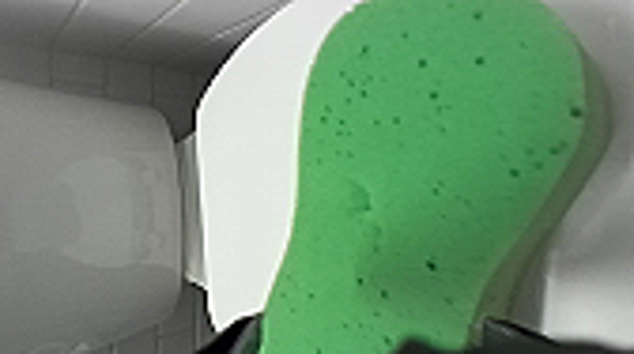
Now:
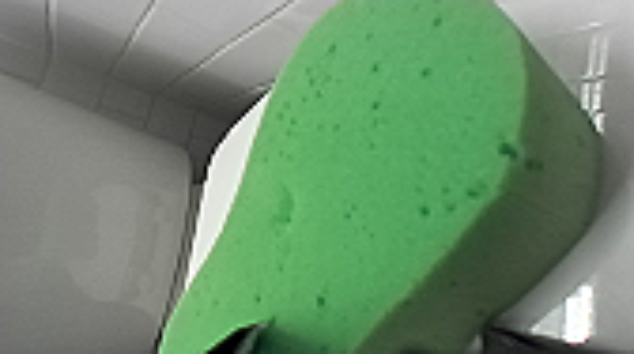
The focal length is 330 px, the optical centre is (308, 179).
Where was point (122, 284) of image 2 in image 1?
[134, 247]
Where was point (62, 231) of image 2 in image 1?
[64, 211]
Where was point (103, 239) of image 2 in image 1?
[106, 210]
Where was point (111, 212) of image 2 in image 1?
[105, 185]
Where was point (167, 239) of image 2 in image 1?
[165, 199]
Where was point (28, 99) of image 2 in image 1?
out of view
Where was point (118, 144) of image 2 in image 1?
[92, 118]
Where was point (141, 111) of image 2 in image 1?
[97, 77]
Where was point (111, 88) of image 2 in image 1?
[58, 57]
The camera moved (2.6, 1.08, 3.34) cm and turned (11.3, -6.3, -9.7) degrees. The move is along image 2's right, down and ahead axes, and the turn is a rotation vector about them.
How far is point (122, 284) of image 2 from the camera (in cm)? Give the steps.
In image 1: (134, 247)
Lens distortion: small
Without the rotation = (134, 247) rotated by (-11.3, 6.3, 9.7) degrees = (156, 285)
Shift in x = 156 - 122 = 34 px
Pixels from centre = 156 - 308 = -152 px
Depth = (focal length × move right - pixels from centre × move ahead) / shift = (330 × 2.6 - (-152) × 3.34) / 34 = (858 - (-507.68)) / 34 = 1365.68 / 34 = 40.2 cm
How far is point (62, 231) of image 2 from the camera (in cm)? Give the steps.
In image 1: (64, 211)
Lens distortion: small
Without the rotation = (64, 211) rotated by (-11.3, 6.3, 9.7) degrees = (104, 236)
Shift in x = 104 - 62 = 42 px
Pixels from centre = 104 - 308 = -204 px
Depth = (focal length × move right - pixels from centre × move ahead) / shift = (330 × 2.6 - (-204) × 3.34) / 42 = (858 - (-681.36)) / 42 = 1539.36 / 42 = 36.7 cm
